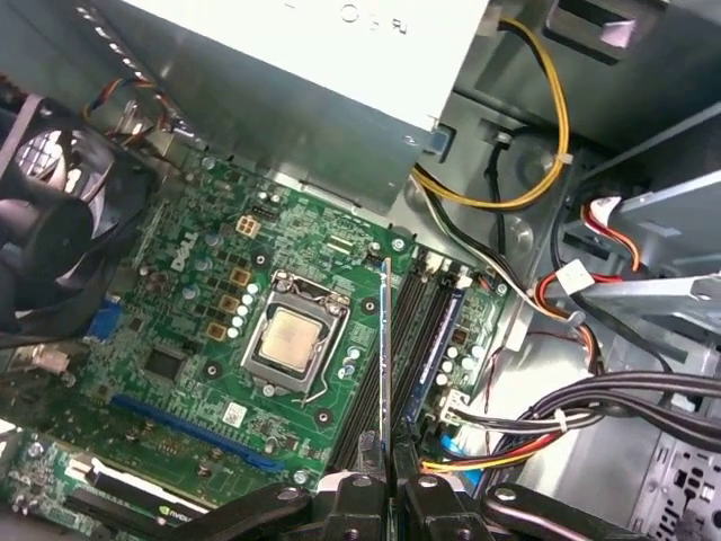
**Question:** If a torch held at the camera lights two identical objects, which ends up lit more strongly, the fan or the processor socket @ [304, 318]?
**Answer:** The fan.

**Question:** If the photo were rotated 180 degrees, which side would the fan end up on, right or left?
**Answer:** Right.

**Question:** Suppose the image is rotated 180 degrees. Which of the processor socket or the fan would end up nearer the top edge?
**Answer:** The processor socket.

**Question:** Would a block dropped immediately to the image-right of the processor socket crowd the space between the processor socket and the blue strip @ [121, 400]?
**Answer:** No.

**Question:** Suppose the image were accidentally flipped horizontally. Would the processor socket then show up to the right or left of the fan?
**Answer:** Left.

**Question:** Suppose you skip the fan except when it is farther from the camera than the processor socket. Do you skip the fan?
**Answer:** Yes.

